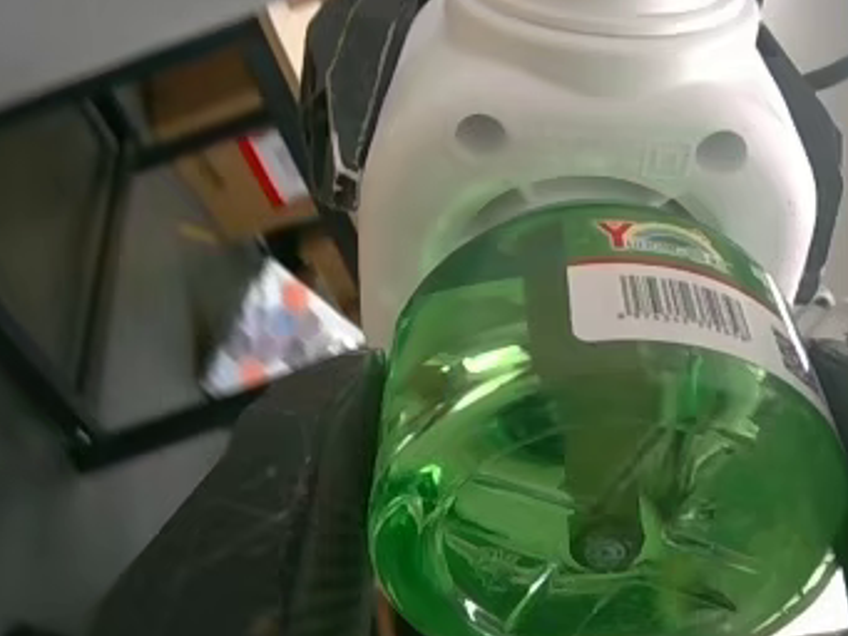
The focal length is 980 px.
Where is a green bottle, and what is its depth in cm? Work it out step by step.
Position in the image: (612, 480)
Endpoints: (381, 443), (839, 443)
Size in pixels = 839 − 381 = 458 px
True size ≈ 3.8 cm
Distance from the camera = focal length × true size ÷ size in pixels = 980 × 3.8 ÷ 458 = 8.1 cm
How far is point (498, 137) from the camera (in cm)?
10.8
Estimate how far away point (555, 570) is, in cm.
8.8
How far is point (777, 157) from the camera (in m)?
0.11
